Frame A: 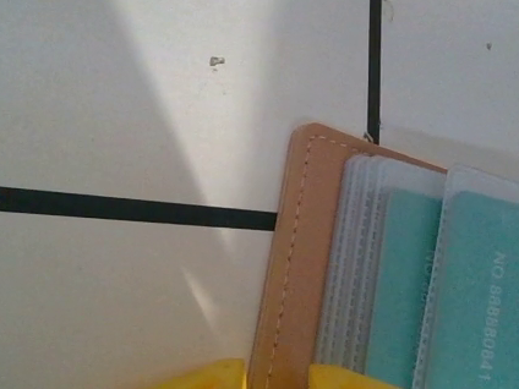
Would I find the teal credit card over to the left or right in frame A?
right
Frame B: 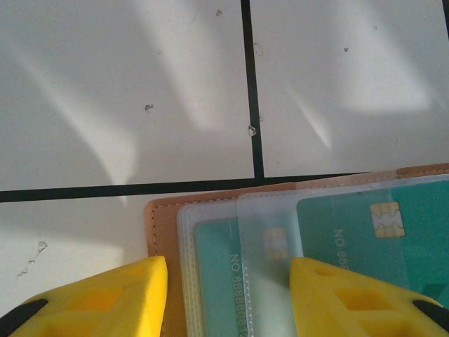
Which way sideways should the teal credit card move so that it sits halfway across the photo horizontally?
left
